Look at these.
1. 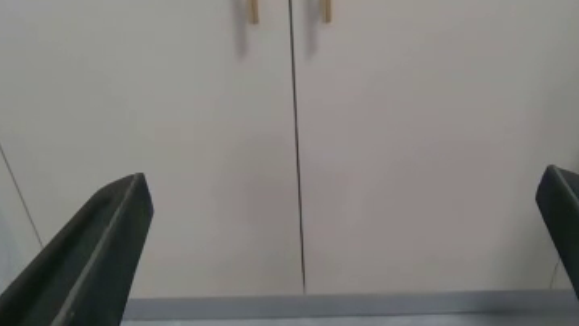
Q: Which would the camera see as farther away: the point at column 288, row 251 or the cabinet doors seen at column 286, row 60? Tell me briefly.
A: The point at column 288, row 251 sits farther back.
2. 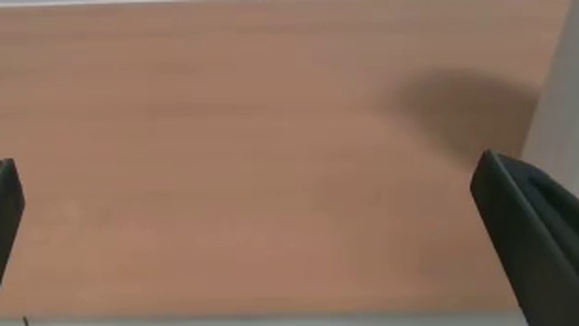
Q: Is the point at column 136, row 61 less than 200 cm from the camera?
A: yes
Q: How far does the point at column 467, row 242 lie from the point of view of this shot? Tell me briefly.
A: 44.7 cm.
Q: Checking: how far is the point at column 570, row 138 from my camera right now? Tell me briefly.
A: Close to 45.1 cm.
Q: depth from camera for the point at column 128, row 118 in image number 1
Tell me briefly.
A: The depth is 71.0 cm.
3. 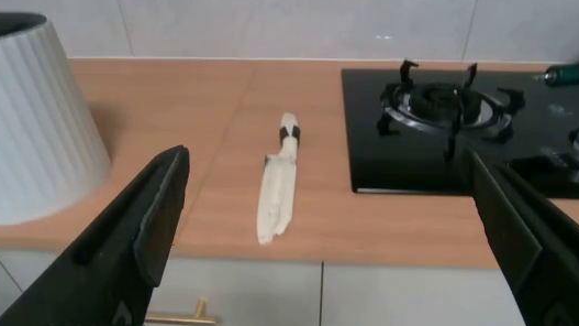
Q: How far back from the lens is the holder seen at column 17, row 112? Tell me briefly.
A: Somewhere near 36.9 cm.
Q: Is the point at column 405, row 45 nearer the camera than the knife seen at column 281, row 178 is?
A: no
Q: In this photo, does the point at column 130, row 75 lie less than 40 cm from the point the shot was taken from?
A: no
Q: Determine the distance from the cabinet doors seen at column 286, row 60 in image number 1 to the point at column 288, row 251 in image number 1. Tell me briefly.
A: 32.1 cm
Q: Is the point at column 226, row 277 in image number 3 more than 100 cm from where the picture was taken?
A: no
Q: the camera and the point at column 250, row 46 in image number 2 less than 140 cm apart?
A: yes
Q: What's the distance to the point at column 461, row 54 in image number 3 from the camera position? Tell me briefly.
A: Somewhere near 88.8 cm.
